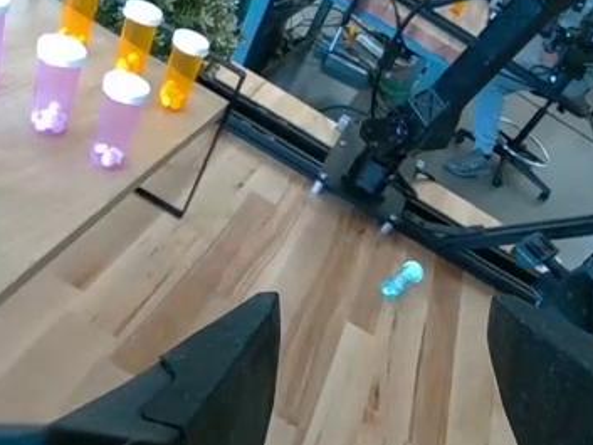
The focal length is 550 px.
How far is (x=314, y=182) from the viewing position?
28.90 inches

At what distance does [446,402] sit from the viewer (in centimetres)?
54.8

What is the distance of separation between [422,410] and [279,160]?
1.222ft

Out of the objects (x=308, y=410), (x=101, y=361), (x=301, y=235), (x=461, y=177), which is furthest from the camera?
(x=461, y=177)

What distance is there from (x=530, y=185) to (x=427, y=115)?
2.882 m

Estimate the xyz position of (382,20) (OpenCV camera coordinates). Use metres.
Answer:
(0.255, -0.593, 1.587)

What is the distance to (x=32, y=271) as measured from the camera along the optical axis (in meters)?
0.300

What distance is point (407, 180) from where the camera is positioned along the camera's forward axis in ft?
2.453

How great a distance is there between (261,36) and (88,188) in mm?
1790

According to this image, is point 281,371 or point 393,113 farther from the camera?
point 393,113

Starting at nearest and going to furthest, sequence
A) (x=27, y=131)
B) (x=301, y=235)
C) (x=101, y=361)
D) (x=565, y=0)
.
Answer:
1. (x=27, y=131)
2. (x=101, y=361)
3. (x=565, y=0)
4. (x=301, y=235)

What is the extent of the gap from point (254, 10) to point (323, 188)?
1.249 meters

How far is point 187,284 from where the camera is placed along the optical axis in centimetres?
52.5

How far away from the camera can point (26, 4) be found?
475 millimetres

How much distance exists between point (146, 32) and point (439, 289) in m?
0.453

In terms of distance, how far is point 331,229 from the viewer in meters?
0.679

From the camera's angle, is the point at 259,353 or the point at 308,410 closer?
the point at 259,353

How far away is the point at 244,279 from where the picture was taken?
0.558 meters

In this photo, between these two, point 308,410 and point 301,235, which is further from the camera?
point 301,235

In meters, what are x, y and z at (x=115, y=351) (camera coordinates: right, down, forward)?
(-0.143, 0.103, 0.447)

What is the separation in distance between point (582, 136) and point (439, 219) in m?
4.287

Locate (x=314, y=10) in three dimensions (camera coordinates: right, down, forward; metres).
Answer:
(0.098, -1.055, 2.717)

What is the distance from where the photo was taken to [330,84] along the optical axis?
2.774 m
